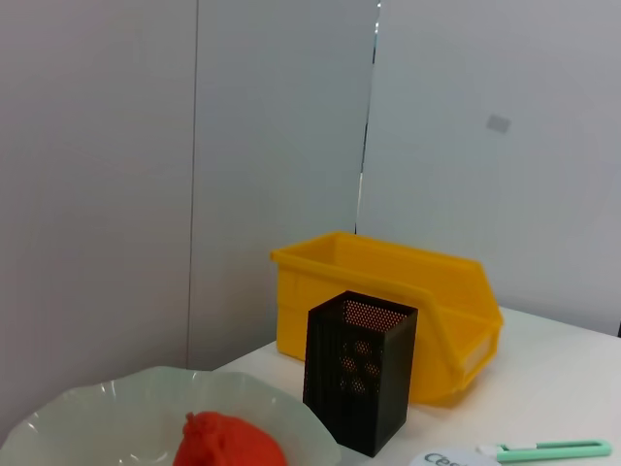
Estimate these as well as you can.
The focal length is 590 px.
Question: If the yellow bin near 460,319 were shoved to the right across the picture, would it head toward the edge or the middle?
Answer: The edge.

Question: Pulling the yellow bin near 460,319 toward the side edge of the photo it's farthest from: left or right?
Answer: Left.

